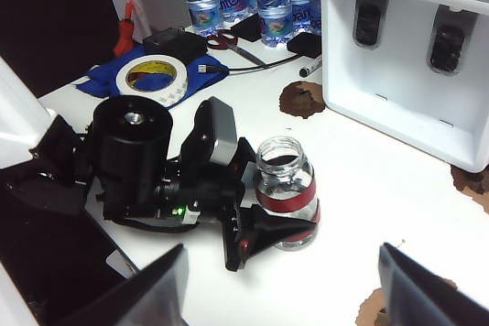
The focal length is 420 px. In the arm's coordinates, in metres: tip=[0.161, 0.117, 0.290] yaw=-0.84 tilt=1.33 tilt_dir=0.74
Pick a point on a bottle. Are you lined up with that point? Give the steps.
Bottle: at (287, 194)
Spot straight below the gripper: below the picture
Offset right in the picture ≈ 0.004 m
Offset up in the picture ≈ 0.210 m
Picture right, in the arm's axes = (cos(yaw), sin(yaw)) = (cos(-0.84), sin(-0.84)) = (0.667, -0.745)
Picture up, in the arm's axes = (-sin(yaw), cos(yaw)) = (0.745, 0.667)
Move = offset right * picture right + offset up * picture up = 0.004 * (0.667, -0.745) + 0.210 * (0.745, 0.667) = (0.159, 0.137) m
Target = tip + move = (0.161, 0.117) + (0.159, 0.137) = (0.320, 0.254) m
Length of the move = sqrt(0.159^2 + 0.137^2) = 0.210 m
Lined up (within 0.02 m)? 0.210 >= 0.02, so no
